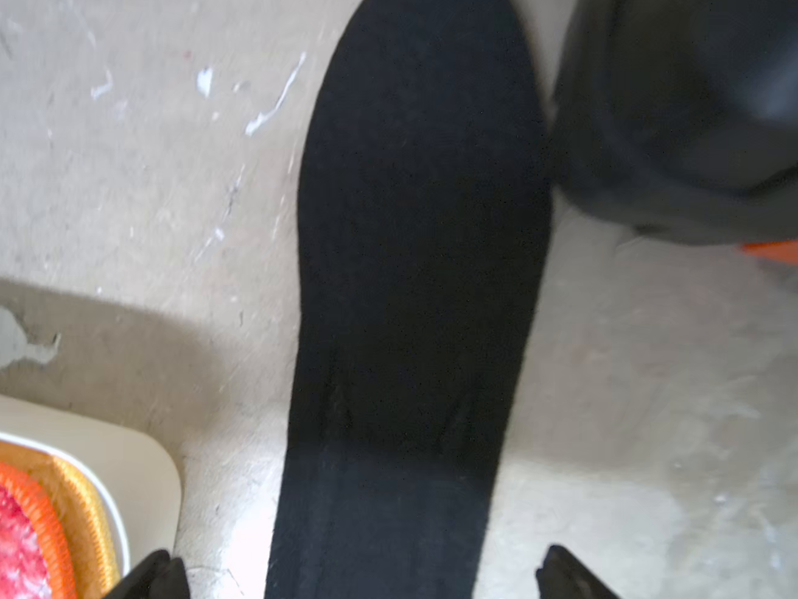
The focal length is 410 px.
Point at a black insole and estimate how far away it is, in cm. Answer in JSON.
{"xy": [425, 203], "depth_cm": 12.9}
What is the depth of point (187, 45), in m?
0.138
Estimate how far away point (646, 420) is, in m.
0.133
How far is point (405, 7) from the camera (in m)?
0.128
